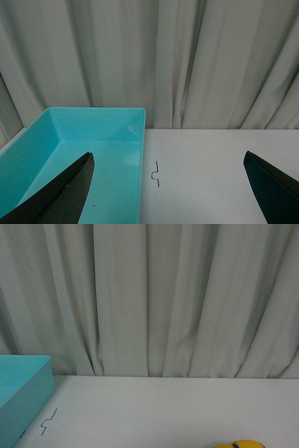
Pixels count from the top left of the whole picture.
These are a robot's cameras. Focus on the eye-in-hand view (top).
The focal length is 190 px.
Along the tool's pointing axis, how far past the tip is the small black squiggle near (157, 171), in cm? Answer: approximately 22.7 centimetres
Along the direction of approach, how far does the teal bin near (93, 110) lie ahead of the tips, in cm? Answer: approximately 31.9 centimetres
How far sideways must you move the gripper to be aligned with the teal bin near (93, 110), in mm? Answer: left 142 millimetres
